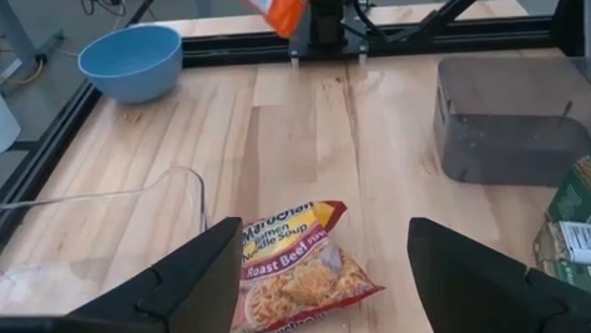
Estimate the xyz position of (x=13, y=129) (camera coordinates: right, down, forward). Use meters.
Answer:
(-1.356, -0.180, 1.906)

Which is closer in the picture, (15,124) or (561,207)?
(561,207)

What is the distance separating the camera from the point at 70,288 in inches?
15.11

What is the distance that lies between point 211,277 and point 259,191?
37.9 cm

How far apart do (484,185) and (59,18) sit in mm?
3243

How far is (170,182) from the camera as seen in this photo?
1.563 feet

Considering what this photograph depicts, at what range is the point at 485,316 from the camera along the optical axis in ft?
0.239

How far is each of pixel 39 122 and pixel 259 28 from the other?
5.803 ft

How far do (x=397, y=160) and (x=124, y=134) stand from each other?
14.29 inches

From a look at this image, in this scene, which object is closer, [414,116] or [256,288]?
[256,288]

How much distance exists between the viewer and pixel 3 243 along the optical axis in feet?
1.401

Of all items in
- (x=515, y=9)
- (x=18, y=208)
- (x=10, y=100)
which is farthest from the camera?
(x=10, y=100)

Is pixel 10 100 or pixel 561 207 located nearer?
pixel 561 207

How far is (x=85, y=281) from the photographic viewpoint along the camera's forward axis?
38.8 cm

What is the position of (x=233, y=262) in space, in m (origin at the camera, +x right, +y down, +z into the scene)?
(-0.015, 0.023, 0.095)

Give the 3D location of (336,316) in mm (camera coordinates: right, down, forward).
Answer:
(35, 128, 345)

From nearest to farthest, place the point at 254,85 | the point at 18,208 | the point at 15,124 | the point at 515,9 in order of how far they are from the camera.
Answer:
the point at 18,208
the point at 254,85
the point at 515,9
the point at 15,124

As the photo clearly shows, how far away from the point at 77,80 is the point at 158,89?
2015 mm

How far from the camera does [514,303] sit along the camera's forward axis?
0.065 meters

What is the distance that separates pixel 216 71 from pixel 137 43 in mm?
127

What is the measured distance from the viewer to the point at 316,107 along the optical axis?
55.6 centimetres

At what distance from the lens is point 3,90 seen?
2.217m

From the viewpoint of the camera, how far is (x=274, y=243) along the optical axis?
358 mm
